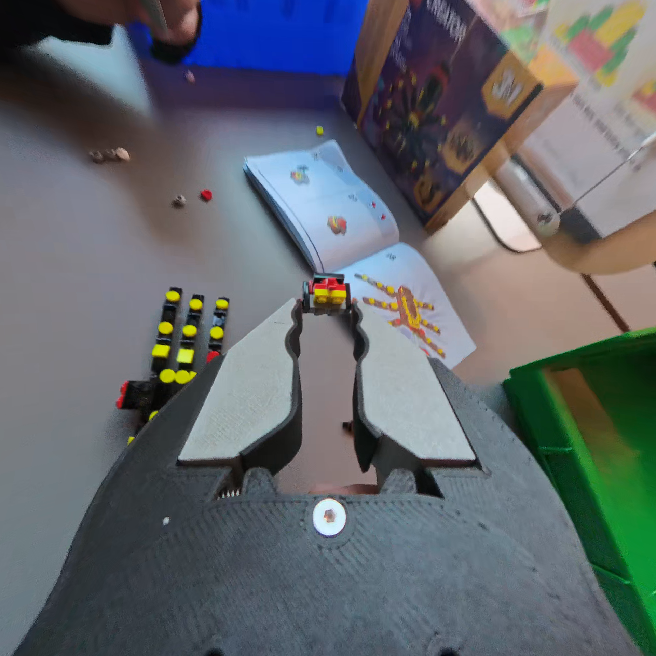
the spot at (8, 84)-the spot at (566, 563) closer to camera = spot at (566, 563)
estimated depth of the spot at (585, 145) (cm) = 23.8
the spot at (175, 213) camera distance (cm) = 22.7
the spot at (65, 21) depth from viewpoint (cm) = 21.2
